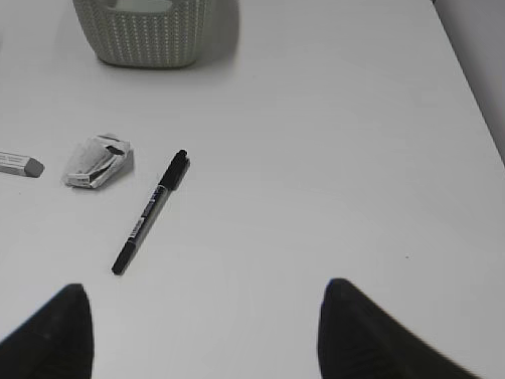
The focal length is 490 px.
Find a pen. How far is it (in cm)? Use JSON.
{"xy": [150, 210], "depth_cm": 41.9}
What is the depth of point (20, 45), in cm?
56.9
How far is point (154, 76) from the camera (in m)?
0.541
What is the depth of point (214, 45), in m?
0.576
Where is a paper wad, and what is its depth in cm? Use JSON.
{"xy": [97, 161], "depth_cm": 43.8}
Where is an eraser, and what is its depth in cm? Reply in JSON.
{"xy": [6, 162], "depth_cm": 44.8}
